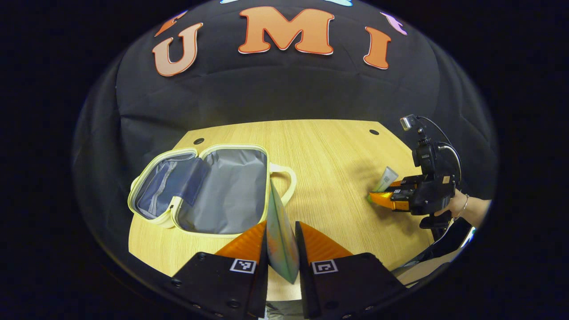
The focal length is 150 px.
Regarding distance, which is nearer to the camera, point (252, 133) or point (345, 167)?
point (345, 167)

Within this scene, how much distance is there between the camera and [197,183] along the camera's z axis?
0.343 meters

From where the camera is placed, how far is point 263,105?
2.039 feet

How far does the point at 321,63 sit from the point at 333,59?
0.228 feet

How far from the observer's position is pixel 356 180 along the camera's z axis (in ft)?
1.341

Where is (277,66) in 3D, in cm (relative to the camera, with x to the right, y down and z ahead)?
(-2.7, -46.0, 46.8)

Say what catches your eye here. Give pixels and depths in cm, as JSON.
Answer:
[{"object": "small pale tube", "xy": [386, 178], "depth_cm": 27.4}, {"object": "open suitcase", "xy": [209, 186], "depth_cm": 37.5}, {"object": "sachet", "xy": [279, 235], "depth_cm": 9.5}]

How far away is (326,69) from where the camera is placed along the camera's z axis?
467 mm

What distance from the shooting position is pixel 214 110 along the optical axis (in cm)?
59.0

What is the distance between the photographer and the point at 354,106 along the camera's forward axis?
25.78 inches

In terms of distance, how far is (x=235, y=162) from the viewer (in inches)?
17.79

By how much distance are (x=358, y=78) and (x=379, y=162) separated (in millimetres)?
467

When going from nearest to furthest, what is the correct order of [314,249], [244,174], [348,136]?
1. [314,249]
2. [244,174]
3. [348,136]

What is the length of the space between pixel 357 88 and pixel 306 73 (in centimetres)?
28.8

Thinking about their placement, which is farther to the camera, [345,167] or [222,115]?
[222,115]

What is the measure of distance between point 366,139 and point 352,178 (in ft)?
1.018

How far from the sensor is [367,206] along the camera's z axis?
1.084 ft

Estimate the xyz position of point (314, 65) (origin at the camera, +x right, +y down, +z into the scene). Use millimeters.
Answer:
(129, -453, 447)
